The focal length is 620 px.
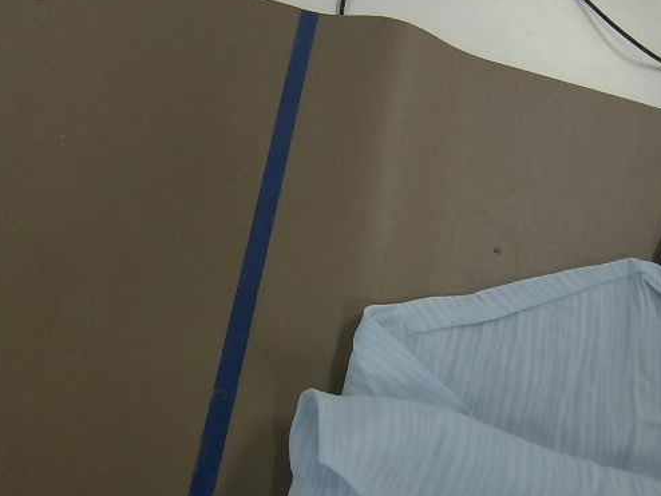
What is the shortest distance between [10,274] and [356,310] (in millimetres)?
153

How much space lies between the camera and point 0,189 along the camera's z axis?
0.278 m

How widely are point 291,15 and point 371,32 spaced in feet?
0.148

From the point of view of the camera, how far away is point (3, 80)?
0.970 feet

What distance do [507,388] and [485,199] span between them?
97mm

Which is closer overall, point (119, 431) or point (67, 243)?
point (119, 431)

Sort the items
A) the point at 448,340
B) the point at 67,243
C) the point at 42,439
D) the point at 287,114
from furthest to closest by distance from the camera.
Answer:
the point at 287,114, the point at 448,340, the point at 67,243, the point at 42,439

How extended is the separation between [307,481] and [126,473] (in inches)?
2.88

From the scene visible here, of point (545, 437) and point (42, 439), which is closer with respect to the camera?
point (42, 439)

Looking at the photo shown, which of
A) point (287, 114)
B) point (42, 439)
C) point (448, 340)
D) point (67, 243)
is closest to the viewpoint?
point (42, 439)

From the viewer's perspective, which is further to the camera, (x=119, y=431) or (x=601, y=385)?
(x=601, y=385)

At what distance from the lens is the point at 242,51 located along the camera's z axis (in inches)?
12.87

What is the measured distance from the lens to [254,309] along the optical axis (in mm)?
283

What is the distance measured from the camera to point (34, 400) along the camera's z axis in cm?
25.3

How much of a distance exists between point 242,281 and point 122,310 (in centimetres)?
5.4

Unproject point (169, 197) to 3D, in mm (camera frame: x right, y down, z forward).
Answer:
(-76, -24, 293)

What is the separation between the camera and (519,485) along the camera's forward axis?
26.6 cm

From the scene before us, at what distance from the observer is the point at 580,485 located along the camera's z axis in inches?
10.72

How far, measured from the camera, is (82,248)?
27.7cm

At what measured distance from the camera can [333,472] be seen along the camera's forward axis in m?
0.264

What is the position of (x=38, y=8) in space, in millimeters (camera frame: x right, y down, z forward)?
(-146, -120, 312)

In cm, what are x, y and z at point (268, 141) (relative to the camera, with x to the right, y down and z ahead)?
(-3.1, -5.4, 31.3)
